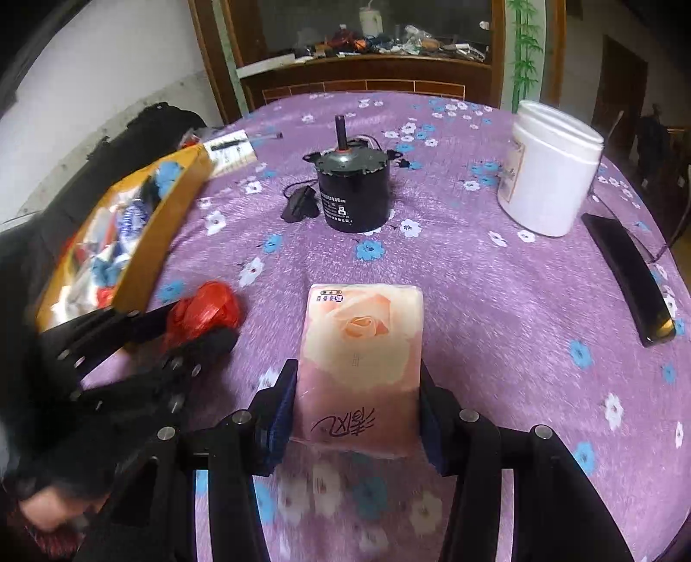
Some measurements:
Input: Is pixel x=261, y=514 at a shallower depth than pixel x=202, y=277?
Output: Yes.
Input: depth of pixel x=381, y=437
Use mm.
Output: ~92 mm.
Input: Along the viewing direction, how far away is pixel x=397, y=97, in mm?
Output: ~424 mm.
